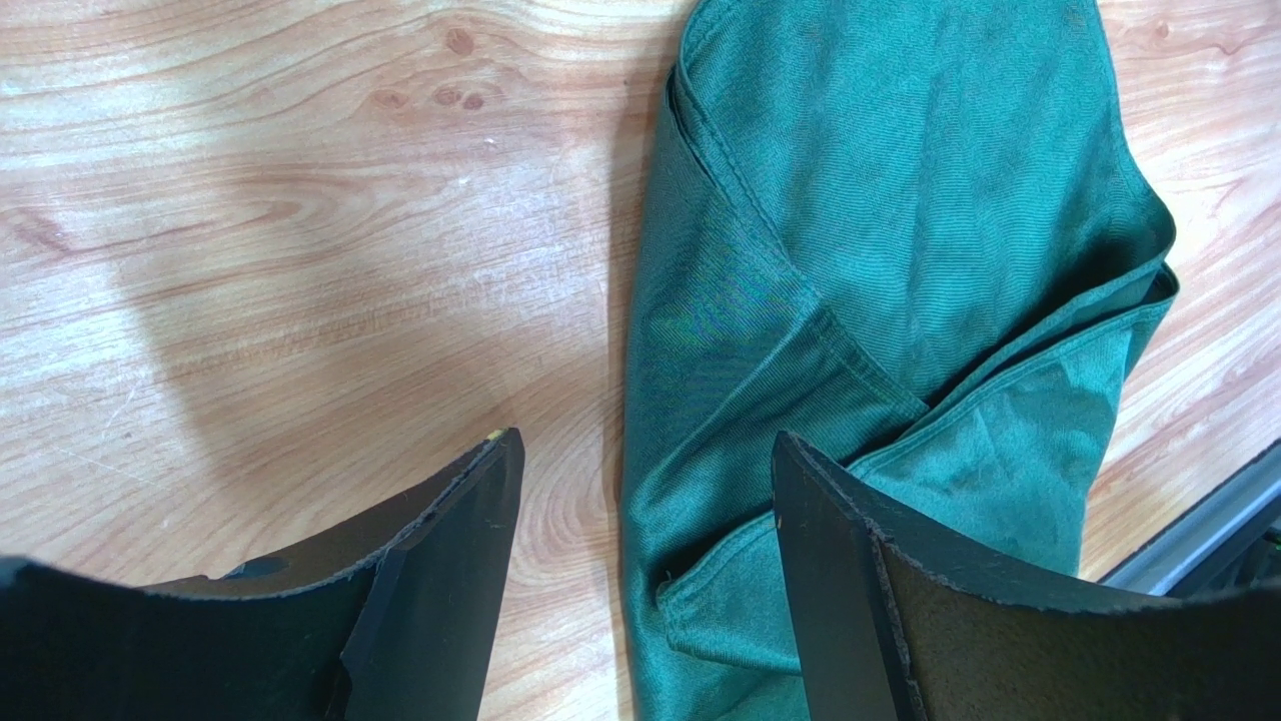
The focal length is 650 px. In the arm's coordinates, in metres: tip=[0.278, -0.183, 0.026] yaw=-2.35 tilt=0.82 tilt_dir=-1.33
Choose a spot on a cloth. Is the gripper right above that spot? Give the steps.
Cloth: at (909, 286)
Spot straight below the gripper: (607, 425)
Offset right in the image ≈ 0.110 m
Offset up in the image ≈ 0.033 m
Image right, in the arm's axes = (cos(yaw), sin(yaw)) = (cos(-2.35), sin(-2.35)) = (-0.703, -0.711)
Image up, in the arm's axes = (-sin(yaw), cos(yaw)) = (0.711, -0.703)
Move = offset right * image right + offset up * image up = 0.110 * (-0.703, -0.711) + 0.033 * (0.711, -0.703) = (-0.054, -0.101) m
Goal = tip + move = (0.278, -0.183) + (-0.054, -0.101) = (0.224, -0.284) m
Distance to move = sqrt((-0.054)^2 + (-0.101)^2) = 0.115 m
Lined up (within 0.02 m)? 0.115 >= 0.02, so no
